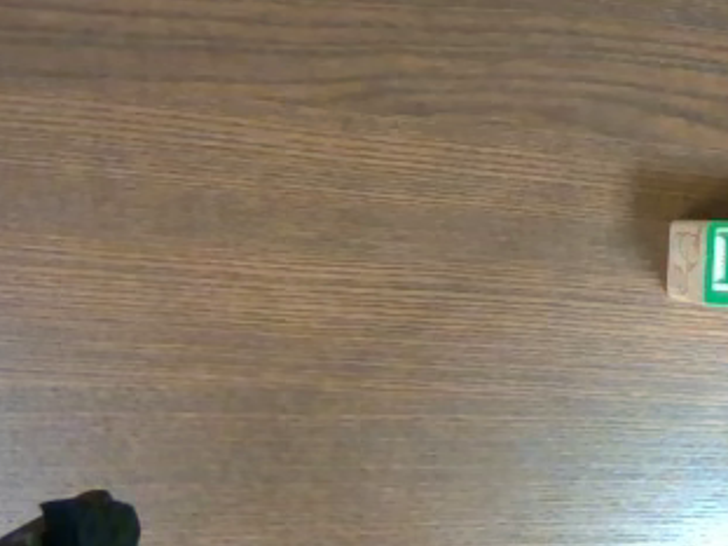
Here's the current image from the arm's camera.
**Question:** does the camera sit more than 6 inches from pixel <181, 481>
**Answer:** Yes.

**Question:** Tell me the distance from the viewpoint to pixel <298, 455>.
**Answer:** It's about 11.1 inches away.

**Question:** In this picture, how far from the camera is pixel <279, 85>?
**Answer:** Close to 10.6 inches.

